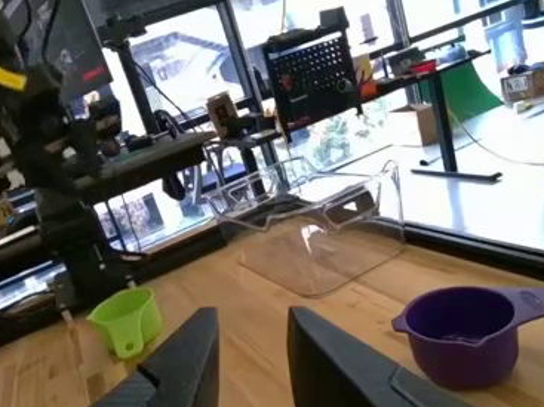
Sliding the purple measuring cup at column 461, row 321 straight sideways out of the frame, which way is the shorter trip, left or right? right
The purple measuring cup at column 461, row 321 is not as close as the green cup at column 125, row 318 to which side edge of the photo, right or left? left
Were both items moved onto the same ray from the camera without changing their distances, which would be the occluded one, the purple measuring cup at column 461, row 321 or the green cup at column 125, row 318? the green cup
